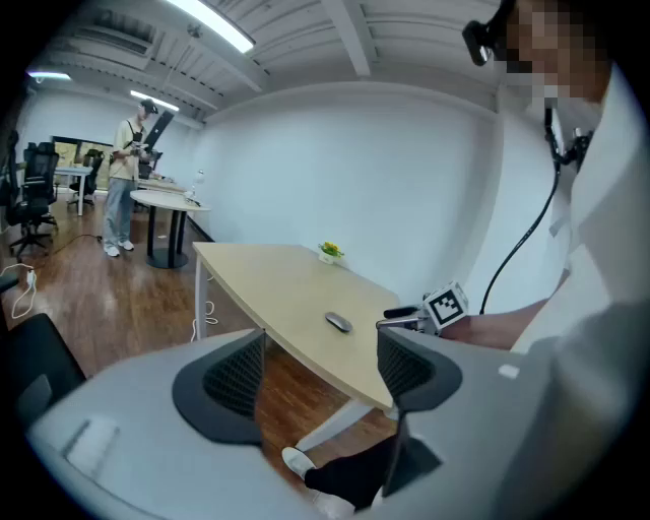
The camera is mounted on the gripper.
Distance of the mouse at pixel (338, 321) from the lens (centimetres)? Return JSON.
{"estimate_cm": 52.3}

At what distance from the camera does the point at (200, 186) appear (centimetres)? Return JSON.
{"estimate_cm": 262.2}

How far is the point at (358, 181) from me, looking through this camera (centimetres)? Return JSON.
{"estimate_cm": 125.0}

